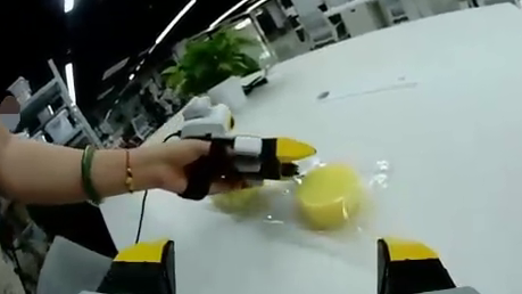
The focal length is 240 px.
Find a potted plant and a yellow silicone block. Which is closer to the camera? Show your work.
Potted plant: at (213, 58), depth ≈ 81.8 cm
Yellow silicone block: at (330, 193), depth ≈ 25.5 cm
Compare the depths: 25.5 < 81.8
Closer to the camera: yellow silicone block
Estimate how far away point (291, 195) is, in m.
0.348
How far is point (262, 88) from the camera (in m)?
1.035
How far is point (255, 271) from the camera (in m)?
0.258
